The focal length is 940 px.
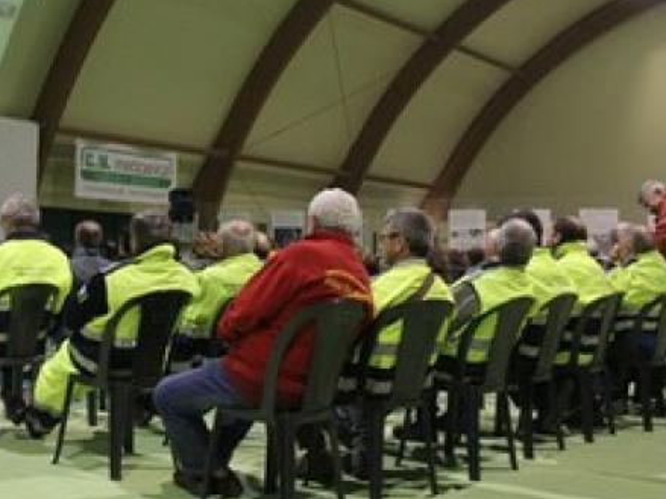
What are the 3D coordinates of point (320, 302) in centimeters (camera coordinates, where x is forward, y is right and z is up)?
(318, -4, -18)

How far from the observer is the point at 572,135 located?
19060mm

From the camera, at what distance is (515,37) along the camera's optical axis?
18161 millimetres

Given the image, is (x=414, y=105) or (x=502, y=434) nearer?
(x=502, y=434)

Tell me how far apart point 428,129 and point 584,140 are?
3.06 metres

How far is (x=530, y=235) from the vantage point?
15.1ft

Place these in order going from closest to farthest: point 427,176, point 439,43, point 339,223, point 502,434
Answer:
point 339,223 → point 502,434 → point 439,43 → point 427,176

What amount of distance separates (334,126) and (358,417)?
13591mm

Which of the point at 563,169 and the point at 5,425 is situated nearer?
the point at 5,425

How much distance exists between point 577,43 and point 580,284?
14576 millimetres

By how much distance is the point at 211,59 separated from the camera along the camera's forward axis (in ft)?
47.6

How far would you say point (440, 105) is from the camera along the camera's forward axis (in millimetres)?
18825

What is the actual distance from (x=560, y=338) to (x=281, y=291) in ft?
7.52

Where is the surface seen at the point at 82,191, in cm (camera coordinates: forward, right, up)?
(1368, -371, 85)

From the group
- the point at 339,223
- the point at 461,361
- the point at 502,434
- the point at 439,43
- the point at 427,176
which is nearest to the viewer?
the point at 339,223

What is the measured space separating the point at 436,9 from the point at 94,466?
1366 centimetres

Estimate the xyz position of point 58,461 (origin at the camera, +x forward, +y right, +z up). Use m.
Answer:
(4.06, -1.20, -0.93)

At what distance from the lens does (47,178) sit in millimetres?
14096

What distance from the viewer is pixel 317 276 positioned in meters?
3.21

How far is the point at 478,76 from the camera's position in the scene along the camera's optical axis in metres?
18.9

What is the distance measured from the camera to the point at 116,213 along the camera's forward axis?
15.1 meters

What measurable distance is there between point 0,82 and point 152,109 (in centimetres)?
260
